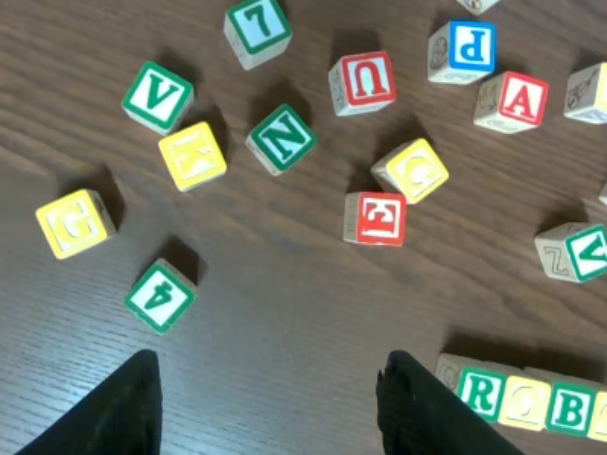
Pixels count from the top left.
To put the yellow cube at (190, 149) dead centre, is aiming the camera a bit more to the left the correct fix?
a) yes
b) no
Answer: a
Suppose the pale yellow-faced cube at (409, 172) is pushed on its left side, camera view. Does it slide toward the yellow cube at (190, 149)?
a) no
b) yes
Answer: a
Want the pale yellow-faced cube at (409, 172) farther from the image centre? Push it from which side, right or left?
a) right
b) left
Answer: b
